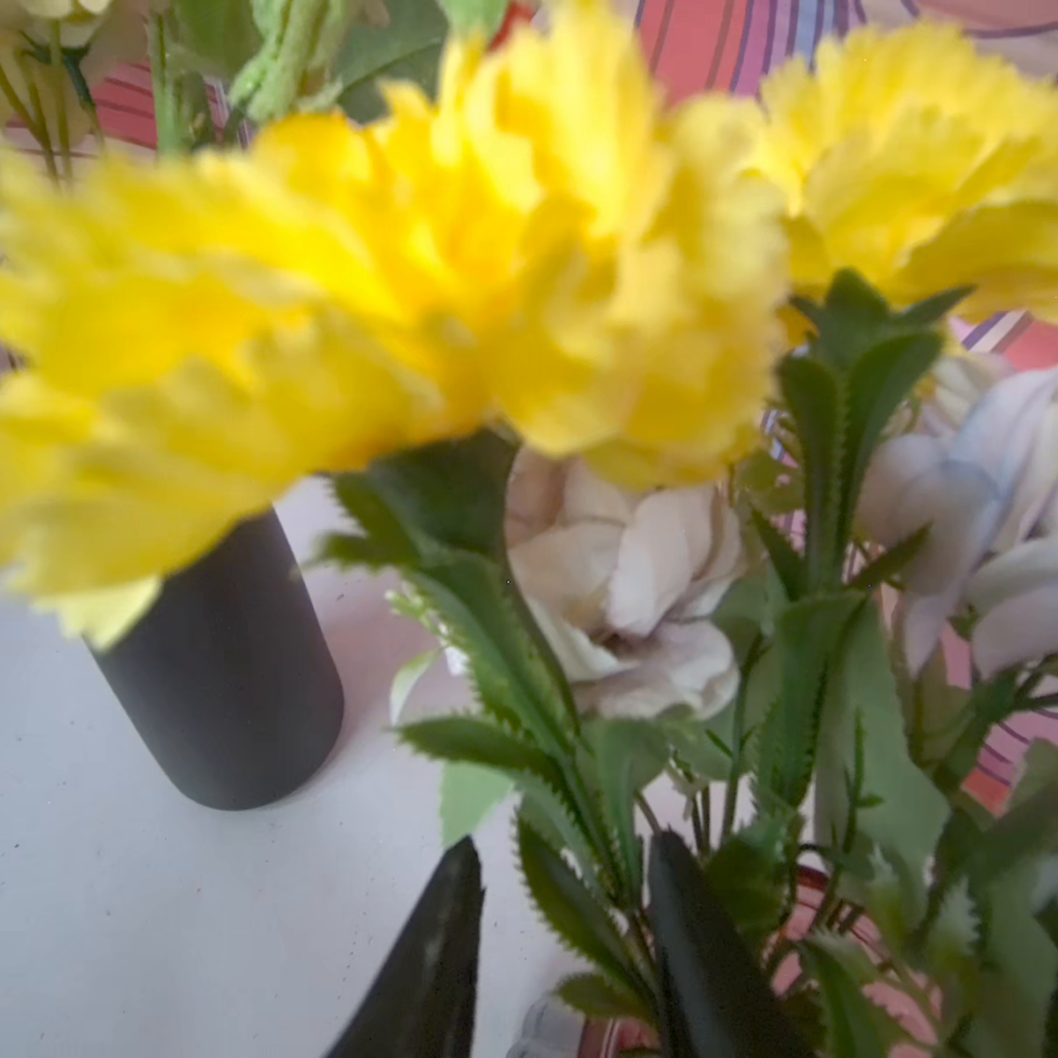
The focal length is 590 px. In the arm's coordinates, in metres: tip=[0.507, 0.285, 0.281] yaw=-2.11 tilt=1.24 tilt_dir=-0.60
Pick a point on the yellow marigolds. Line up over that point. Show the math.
Yellow marigolds: pixel (385, 302)
Going straight down, the gripper lands at: (459, 1048)
Error right in the image: about -0.030 m
Error up in the image: about 0.021 m
Image right, in the arm's axes = (cos(yaw), sin(yaw)) = (cos(-2.11), sin(-2.11)) = (-0.513, -0.858)
Image up, in the arm's axes = (-sin(yaw), cos(yaw)) = (0.858, -0.513)
Move = error right * image right + error up * image up = -0.030 * (-0.513, -0.858) + 0.021 * (0.858, -0.513) = (0.033, 0.015) m
Goal = tip + move = (0.507, 0.285) + (0.033, 0.015) = (0.540, 0.300) m
Distance to move = sqrt(0.033^2 + 0.015^2) = 0.036 m
Lined up to begin with (within 0.02 m)? 0.036 >= 0.02, so no
